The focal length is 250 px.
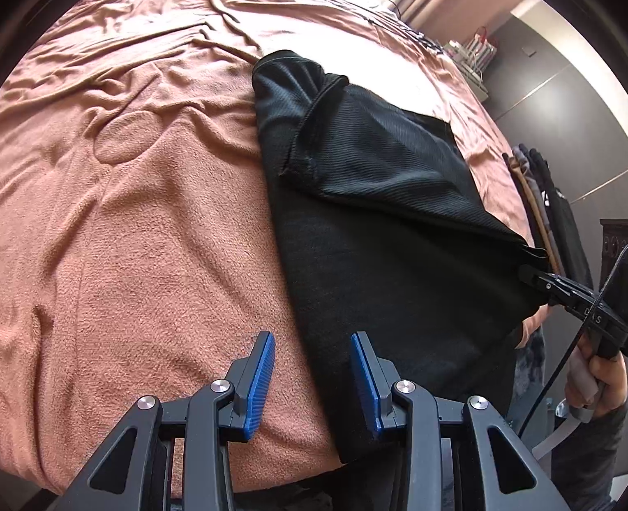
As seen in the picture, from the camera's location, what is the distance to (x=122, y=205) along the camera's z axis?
0.359 ft

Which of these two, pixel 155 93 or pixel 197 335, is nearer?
pixel 197 335

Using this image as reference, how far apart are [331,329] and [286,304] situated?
0.088 feet

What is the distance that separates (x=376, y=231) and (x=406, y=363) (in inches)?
3.04

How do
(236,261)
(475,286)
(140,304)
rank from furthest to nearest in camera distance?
(475,286) → (236,261) → (140,304)

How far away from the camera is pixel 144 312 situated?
9.8 cm

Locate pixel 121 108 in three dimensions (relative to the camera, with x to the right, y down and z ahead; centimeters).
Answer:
(-14.4, -11.6, 12.5)

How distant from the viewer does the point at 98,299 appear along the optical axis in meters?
0.089

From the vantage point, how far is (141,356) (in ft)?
0.294

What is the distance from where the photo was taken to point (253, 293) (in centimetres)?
12.4

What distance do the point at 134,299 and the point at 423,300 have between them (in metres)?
0.159

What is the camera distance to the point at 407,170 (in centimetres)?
15.6

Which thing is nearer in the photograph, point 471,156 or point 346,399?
point 346,399

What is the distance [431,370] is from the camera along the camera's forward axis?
124 millimetres

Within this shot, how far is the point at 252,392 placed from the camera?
7.3cm

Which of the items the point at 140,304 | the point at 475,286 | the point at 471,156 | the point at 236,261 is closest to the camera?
the point at 140,304

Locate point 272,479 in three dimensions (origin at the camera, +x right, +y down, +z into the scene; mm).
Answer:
(-21, 115, 91)

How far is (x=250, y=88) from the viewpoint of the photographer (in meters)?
0.187

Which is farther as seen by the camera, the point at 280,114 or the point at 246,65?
the point at 246,65

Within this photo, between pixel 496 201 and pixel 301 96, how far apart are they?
0.319m

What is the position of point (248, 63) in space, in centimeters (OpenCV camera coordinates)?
(-6.3, -19.1, 18.9)

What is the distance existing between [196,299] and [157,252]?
0.107 feet

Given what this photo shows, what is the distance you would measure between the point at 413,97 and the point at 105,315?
0.444 m
